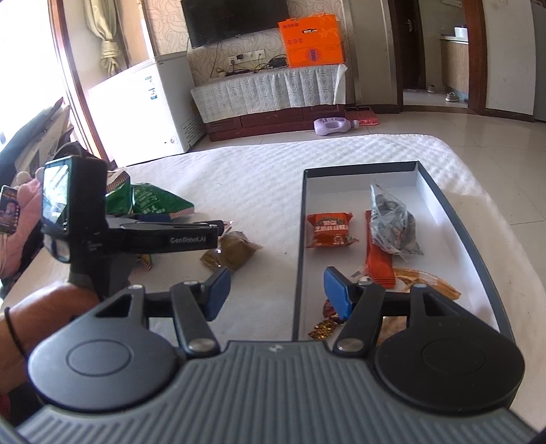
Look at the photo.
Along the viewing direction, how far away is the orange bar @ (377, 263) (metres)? roughly 0.226 metres
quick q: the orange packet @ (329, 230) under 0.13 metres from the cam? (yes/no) no
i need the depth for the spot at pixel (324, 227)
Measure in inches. roughly 10.5 inches
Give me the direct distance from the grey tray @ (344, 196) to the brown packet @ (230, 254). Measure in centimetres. roughly 17.3 centimetres
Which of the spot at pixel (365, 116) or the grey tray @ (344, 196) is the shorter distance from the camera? the grey tray @ (344, 196)
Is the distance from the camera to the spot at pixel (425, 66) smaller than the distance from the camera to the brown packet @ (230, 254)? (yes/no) no
